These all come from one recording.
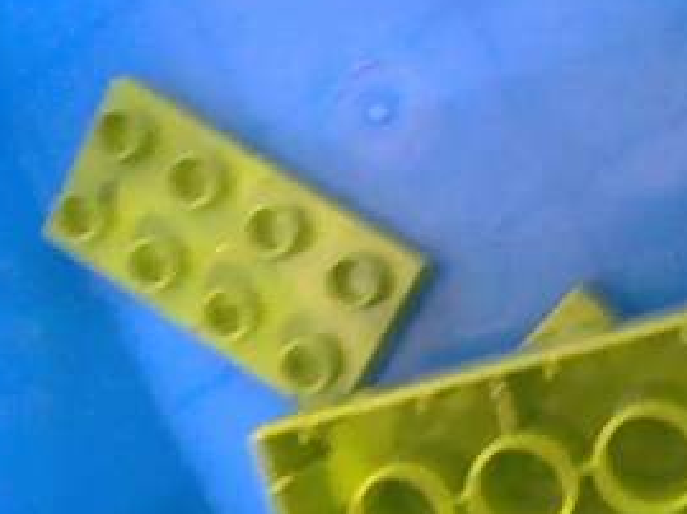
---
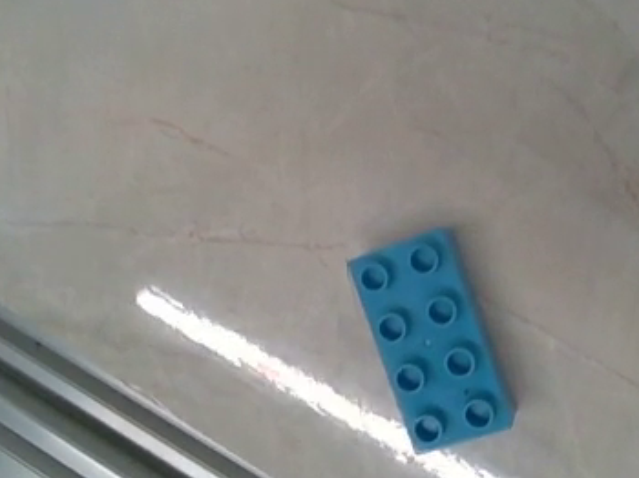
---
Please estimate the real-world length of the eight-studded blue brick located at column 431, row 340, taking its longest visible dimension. It measures roughly 63 mm.
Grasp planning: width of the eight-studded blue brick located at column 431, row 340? The eight-studded blue brick located at column 431, row 340: about 33 mm.
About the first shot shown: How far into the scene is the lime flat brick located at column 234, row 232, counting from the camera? I'd say 168 mm.
